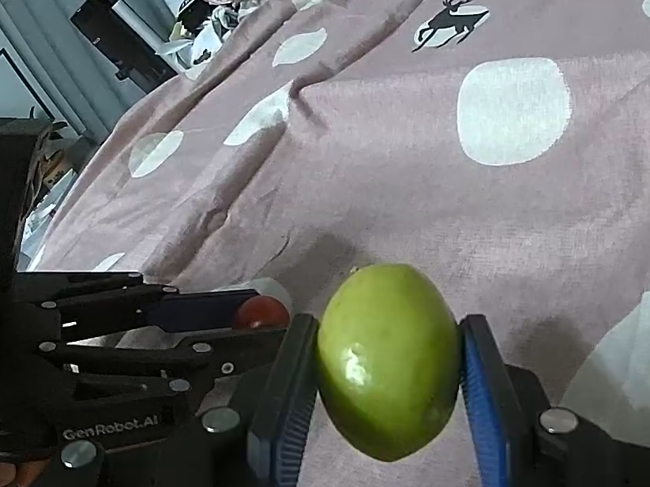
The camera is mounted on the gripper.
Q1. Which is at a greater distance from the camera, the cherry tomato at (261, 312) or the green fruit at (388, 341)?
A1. the cherry tomato

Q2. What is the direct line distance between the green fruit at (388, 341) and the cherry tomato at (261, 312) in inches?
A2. approx. 4.9 inches

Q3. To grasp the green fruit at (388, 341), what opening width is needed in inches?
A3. approx. 1.2 inches

